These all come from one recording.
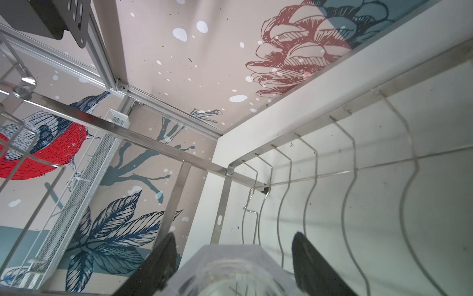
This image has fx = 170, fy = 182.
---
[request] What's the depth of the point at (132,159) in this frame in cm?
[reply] 60 centimetres or so.
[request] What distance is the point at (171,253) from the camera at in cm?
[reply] 8 centimetres or so.
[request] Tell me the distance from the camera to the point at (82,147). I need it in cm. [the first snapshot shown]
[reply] Maybe 54 centimetres.
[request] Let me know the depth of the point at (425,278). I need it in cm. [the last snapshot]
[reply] Roughly 11 centimetres from the viewpoint.
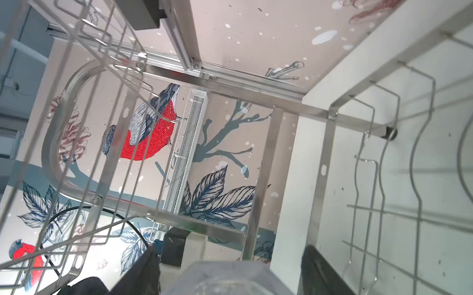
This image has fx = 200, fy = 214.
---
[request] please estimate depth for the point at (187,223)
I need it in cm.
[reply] About 24 centimetres.
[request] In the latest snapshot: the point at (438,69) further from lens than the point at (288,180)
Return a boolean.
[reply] false
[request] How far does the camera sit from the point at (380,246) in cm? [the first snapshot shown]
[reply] It's roughly 13 centimetres from the lens.
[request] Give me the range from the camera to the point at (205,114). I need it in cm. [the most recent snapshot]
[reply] Somewhere near 74 centimetres.
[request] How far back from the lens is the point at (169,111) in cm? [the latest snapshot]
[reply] Approximately 74 centimetres.
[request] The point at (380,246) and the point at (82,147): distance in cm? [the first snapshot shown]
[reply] 75 centimetres or so.
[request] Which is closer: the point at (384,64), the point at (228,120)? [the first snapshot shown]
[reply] That's the point at (384,64).
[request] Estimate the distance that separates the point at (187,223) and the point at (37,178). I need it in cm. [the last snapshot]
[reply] Close to 80 centimetres.
